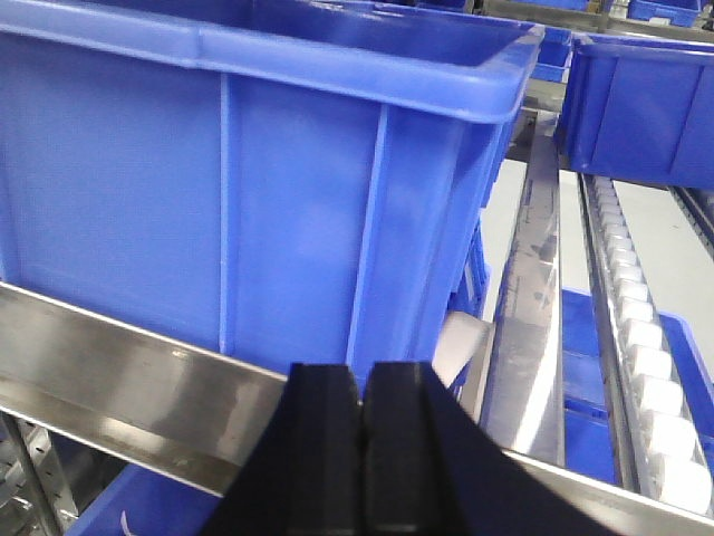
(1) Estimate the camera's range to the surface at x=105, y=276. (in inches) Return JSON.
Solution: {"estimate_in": 11.8}
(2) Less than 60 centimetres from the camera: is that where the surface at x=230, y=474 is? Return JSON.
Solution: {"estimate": true}
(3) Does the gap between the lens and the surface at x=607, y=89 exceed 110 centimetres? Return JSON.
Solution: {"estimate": false}
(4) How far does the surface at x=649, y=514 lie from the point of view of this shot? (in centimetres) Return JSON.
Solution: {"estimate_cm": 25.1}
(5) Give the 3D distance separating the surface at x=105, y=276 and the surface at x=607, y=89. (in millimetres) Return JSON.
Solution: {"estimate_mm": 651}
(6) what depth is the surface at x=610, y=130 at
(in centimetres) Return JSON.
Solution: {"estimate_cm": 73.0}
